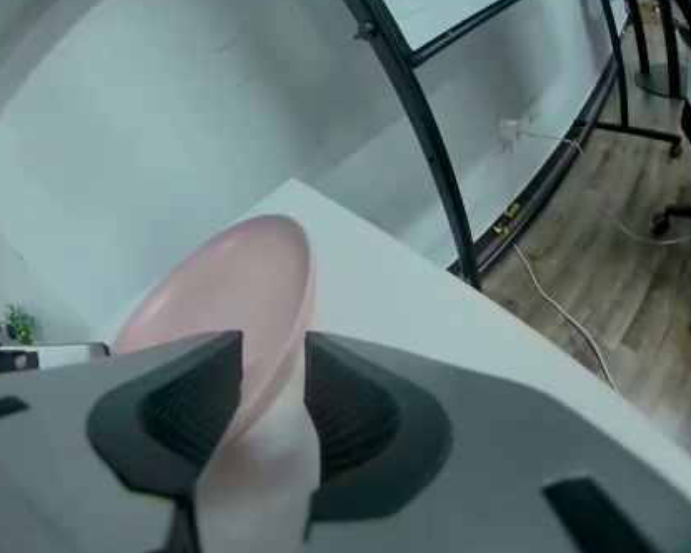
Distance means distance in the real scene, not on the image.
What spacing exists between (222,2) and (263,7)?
95 millimetres

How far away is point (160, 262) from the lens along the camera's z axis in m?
0.533

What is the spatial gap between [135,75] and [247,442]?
0.646 m

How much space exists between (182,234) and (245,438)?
1.809ft

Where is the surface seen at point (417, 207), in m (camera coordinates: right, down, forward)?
(0.226, -0.204, 0.774)

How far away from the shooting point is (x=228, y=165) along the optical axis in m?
0.487

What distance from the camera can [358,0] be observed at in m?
0.192

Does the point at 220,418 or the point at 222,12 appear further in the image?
the point at 222,12

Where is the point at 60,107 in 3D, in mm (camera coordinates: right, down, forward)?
(-607, -339, 237)

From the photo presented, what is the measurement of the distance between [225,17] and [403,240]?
78.0 cm

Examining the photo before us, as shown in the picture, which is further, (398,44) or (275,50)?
(275,50)

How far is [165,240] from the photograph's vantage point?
51.0 centimetres

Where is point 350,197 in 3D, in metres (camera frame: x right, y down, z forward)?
(0.019, -0.208, 0.659)

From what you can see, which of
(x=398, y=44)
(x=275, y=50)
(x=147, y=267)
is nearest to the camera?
(x=398, y=44)

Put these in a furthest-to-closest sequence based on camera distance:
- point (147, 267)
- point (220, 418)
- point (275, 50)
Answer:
point (147, 267) > point (275, 50) > point (220, 418)

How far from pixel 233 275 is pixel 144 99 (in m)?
0.482

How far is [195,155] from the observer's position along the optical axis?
1.452 ft

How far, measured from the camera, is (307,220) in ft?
0.891

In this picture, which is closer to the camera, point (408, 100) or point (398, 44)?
point (398, 44)

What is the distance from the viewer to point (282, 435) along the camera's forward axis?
0.127m

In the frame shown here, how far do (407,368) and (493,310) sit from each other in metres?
0.063

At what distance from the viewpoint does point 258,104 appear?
0.443 meters

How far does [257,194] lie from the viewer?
0.549m
